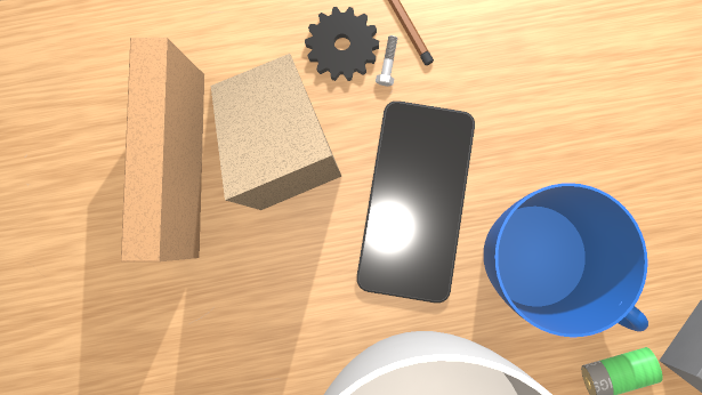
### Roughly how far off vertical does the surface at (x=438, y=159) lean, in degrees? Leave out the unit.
90

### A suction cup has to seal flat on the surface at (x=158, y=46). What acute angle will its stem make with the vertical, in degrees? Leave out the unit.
0

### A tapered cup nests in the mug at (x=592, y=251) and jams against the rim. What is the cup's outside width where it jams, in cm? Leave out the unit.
9

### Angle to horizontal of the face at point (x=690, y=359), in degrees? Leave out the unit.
90

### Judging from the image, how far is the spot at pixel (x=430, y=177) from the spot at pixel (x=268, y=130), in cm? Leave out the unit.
14

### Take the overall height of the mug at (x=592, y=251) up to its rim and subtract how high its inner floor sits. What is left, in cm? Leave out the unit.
9

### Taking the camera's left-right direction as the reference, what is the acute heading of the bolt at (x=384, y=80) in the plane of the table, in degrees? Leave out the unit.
79

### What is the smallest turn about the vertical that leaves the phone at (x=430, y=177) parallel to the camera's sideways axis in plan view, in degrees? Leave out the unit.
81

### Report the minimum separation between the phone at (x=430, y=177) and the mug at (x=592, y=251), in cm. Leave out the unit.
2

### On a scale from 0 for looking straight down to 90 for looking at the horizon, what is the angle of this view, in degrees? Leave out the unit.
4

